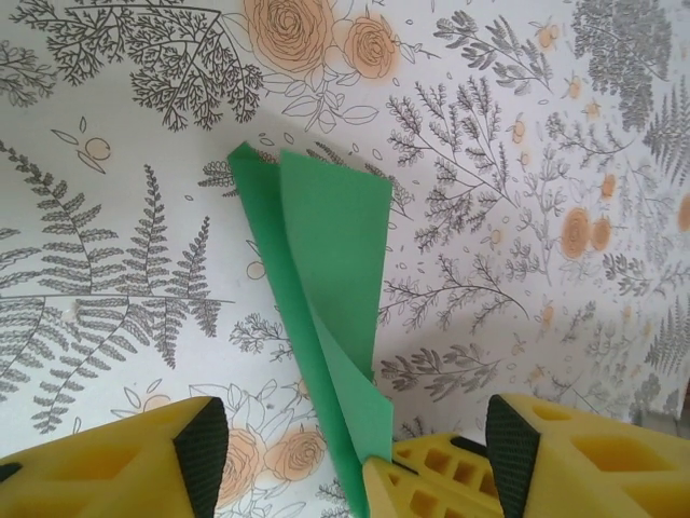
The 3D distance between the point at <649, 174> and the point at <152, 407> comes to 43.1 cm.
Between the point at <40, 114> and the point at <152, 407>, the one lying at greater depth is the point at <152, 407>.
Between the point at <649, 174> and the point at <466, 501>, the one closer to the camera is the point at <466, 501>.
The vector from the point at <40, 114> to the point at <466, 501> has a length of 20.6 cm.
The camera is separated from the point at <648, 135> by 36.5 cm.
Comparing how far the point at <644, 45> and the point at <115, 78> are from the camera, the nearer is the point at <115, 78>.
